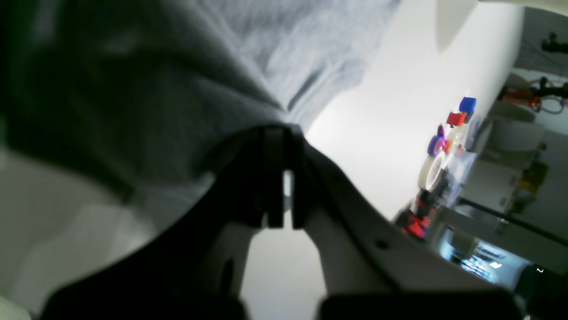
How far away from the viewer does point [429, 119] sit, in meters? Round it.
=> 0.57m
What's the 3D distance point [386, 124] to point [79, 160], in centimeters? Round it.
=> 40cm
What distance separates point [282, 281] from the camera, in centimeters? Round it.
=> 35cm
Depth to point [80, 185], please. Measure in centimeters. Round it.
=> 13cm
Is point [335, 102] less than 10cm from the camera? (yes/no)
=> No
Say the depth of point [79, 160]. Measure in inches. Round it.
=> 5in
